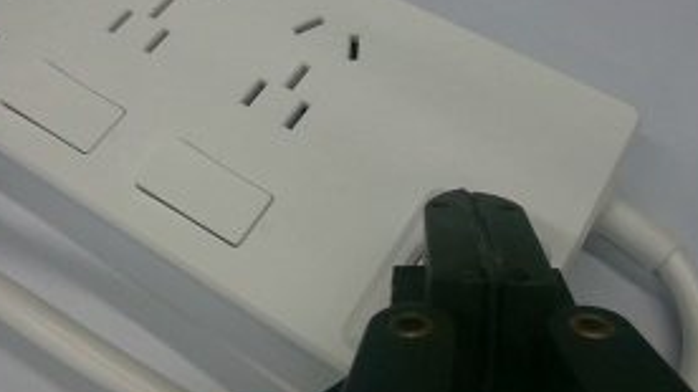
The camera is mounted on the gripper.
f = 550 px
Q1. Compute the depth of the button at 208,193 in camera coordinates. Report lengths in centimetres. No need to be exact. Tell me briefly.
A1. The camera is separated from the button at 208,193 by 12 centimetres.

